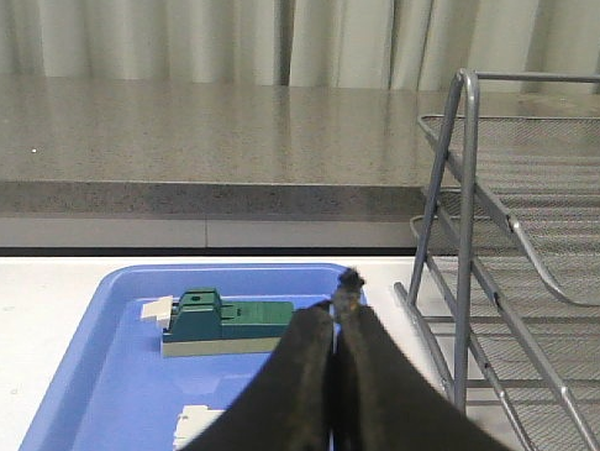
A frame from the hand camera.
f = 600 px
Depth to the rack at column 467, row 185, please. ~17.2 inches
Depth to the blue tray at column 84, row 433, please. ~18.3 inches
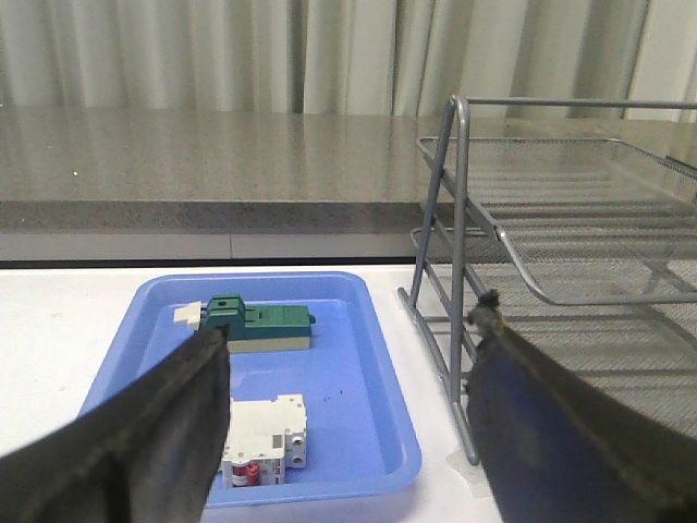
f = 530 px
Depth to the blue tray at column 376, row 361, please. ~19.7 inches
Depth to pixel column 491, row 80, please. ~49.5 inches
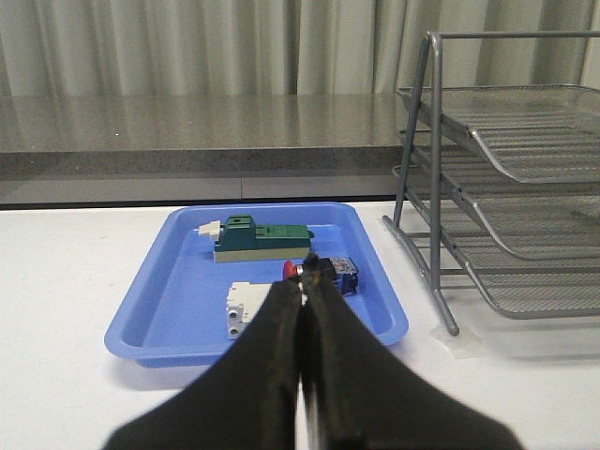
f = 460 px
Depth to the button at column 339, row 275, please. ~19.1 inches
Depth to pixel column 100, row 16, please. ~46.5 inches
